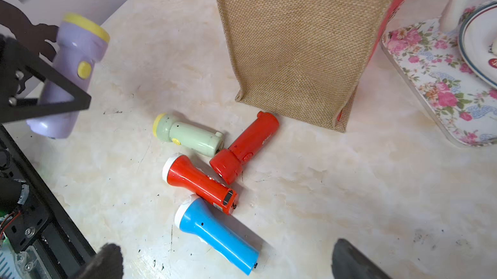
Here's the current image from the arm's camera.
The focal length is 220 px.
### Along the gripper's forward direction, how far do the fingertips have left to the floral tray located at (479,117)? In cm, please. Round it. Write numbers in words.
twenty-two centimetres

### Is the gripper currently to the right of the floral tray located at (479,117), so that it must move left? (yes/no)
no

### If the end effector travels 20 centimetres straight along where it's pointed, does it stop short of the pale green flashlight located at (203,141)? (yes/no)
yes

